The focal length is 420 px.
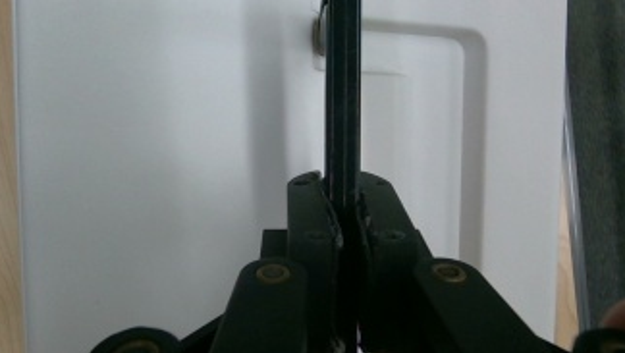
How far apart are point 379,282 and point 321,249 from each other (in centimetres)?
1.2

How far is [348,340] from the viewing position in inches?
3.41

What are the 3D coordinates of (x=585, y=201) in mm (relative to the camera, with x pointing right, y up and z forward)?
(777, -72, 1205)

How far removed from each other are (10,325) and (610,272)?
1456 mm

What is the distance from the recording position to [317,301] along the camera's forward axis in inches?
3.13

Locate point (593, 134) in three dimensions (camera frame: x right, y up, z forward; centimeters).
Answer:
(80.0, 12.1, 121.1)

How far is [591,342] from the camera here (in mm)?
61

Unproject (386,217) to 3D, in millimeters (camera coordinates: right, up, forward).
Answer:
(15, -8, 87)

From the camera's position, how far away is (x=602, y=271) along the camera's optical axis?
1.227 m

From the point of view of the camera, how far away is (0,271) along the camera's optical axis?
0.872 feet

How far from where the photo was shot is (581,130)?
3.935 ft

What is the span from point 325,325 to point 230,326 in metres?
0.026

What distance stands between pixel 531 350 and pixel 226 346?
4.1 centimetres

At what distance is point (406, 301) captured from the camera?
0.079 meters

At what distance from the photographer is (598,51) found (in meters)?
1.218

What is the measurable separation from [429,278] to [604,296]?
146.6cm

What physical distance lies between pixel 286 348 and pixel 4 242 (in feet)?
0.948

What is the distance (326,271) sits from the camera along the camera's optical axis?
0.079 metres
